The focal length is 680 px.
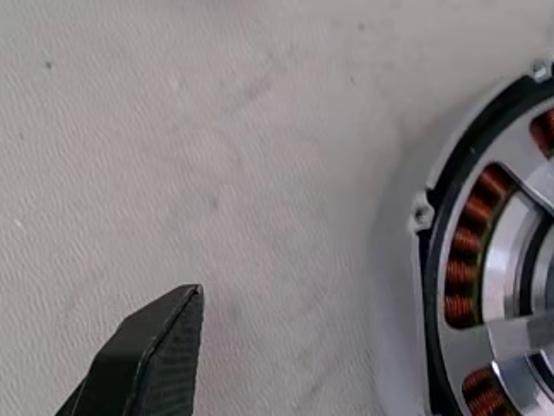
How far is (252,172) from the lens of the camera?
134mm

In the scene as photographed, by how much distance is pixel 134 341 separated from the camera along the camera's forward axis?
0.284 ft

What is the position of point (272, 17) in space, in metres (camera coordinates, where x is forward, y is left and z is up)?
(0.140, 0.001, 0.039)

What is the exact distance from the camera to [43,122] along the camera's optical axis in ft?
0.42

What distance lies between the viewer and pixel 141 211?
0.13m

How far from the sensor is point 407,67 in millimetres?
145

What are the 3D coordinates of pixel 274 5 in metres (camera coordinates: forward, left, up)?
(0.141, 0.000, 0.042)

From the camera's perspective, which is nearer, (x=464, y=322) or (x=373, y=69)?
(x=464, y=322)

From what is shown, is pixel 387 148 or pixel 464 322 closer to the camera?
pixel 464 322

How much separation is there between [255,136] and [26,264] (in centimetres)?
4.9

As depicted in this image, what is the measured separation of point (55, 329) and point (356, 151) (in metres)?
0.07

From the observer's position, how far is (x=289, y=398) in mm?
128

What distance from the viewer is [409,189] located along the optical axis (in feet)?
0.42

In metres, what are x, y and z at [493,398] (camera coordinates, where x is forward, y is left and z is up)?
(0.110, -0.036, -0.031)

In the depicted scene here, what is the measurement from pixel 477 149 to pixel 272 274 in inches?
1.79

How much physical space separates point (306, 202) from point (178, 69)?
36mm

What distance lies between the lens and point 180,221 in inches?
5.14

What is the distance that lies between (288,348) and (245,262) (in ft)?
0.06

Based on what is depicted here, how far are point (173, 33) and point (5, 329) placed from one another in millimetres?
63

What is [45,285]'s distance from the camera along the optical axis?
125mm
